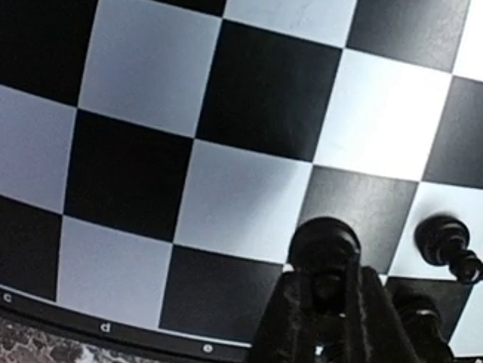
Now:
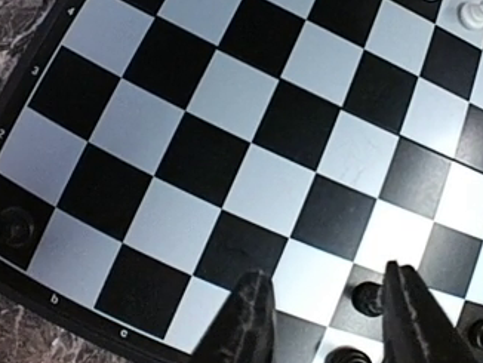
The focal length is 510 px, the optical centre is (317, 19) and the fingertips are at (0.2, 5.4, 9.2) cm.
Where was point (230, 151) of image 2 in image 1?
[71, 10]
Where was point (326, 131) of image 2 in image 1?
out of view
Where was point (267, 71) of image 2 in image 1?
out of view
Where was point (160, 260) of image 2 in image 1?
[16, 198]
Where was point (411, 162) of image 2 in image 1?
out of view
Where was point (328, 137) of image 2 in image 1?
out of view
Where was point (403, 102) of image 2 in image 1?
out of view
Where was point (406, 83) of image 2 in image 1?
out of view
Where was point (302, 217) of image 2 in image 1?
[210, 99]
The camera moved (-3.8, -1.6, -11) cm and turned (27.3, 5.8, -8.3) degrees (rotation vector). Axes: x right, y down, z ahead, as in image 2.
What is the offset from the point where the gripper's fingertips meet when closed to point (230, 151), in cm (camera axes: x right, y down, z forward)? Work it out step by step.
In image 1: (71, 10)
Lens distortion: noticeable, but triangulation still works here
Corrected for the turn = (71, 10) rotated by (-27.3, -5.8, 8.3) degrees = (-40, 229)
Shift in x = -40 - 230 = -270 px
Pixels from centre = -40 - 317 = -357 px
Depth = (focal length * move right - pixels from centre * move ahead) / shift = (510 * (-3.8) - (-357) * (-11)) / (-270) = (-1938 - 3927) / (-270) = -5865 / (-270) = 21.7 cm
Right of the camera ≈ -3.8 cm
Down from the camera ≈ 5.8 cm
From the fingertips = (right, down, depth) - fingertips = (-3.8, 5.8, 21.7) - (0.2, 5.4, 9.2) = (-4.0, 0.4, 12.5) cm
Between the fingers? no
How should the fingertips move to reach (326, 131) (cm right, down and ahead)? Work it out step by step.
In image 1: out of view, so can't triangulate
Estimated depth ≈ 22.6 cm
Right of the camera = (x - centre x) * depth / focal length = (326 - 317) * 22.6 / 510 = 0.4 cm
Down from the camera = (y - centre y) * depth / focal length = (131 - 19) * 22.6 / 510 = 5.0 cm
From the fingertips = (right, down, depth) - fingertips = (0.4, 5.0, 22.6) - (0.2, 5.4, 9.2) = (0.2, -0.4, 13.4) cm
Between the fingers? no
